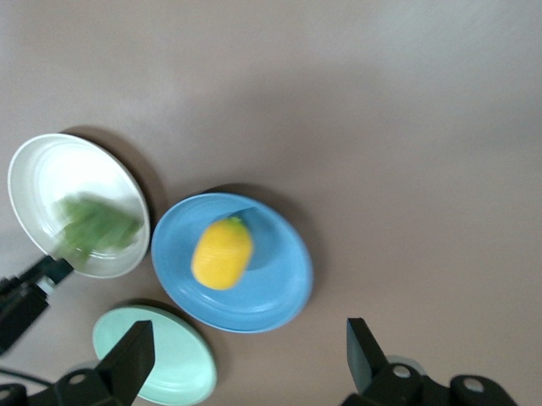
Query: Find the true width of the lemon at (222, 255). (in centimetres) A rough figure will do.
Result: Best guess: 6 centimetres.
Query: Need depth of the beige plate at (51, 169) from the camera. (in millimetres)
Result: Maybe 422 millimetres.
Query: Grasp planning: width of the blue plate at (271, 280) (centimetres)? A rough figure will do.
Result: I'd put it at 20 centimetres.
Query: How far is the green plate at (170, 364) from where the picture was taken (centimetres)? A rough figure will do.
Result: It's 51 centimetres away.
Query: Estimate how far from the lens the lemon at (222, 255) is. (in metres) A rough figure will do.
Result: 0.34 metres or so.
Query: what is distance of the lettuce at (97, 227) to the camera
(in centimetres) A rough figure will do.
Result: Around 43 centimetres.
